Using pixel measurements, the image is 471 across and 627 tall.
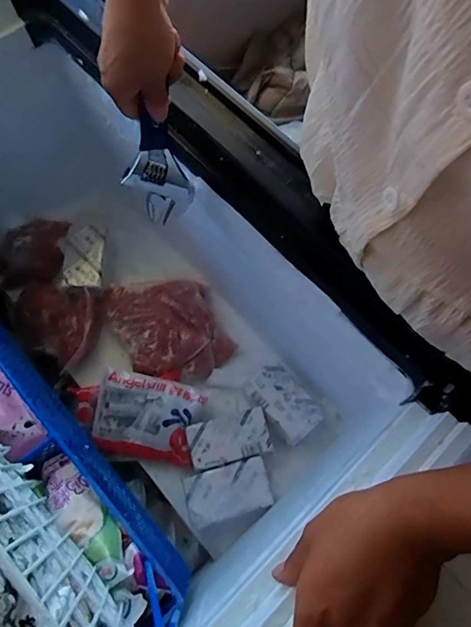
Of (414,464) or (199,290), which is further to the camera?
(199,290)

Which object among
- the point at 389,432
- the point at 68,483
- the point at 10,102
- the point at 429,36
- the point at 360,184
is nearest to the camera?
the point at 429,36

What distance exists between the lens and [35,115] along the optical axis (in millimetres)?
628

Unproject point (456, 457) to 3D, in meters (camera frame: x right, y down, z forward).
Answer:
(0.170, 0.111, 0.333)

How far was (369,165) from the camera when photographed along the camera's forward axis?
0.223 m

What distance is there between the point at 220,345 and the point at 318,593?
48.7 cm

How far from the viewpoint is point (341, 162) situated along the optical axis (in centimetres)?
24.0

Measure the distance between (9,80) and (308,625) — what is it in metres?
0.696

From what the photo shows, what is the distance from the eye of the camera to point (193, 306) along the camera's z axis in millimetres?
716

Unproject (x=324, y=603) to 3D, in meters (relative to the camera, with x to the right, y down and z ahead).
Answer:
(0.053, 0.171, 0.256)

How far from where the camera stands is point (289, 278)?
481mm

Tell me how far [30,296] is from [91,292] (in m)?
0.142

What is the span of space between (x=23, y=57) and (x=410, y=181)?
1.974 feet

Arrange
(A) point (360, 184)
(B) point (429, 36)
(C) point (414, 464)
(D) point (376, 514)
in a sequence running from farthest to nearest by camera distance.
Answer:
1. (C) point (414, 464)
2. (D) point (376, 514)
3. (A) point (360, 184)
4. (B) point (429, 36)

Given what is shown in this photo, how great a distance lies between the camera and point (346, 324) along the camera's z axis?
1.478 ft

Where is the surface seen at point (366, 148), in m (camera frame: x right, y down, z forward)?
(0.066, -0.083, 0.217)

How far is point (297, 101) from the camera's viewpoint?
3.185 ft

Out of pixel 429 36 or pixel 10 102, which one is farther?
pixel 10 102

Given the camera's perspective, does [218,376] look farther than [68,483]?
Yes

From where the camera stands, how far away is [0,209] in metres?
0.698

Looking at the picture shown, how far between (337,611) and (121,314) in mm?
558

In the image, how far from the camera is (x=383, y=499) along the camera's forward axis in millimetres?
275

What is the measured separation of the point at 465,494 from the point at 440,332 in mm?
94
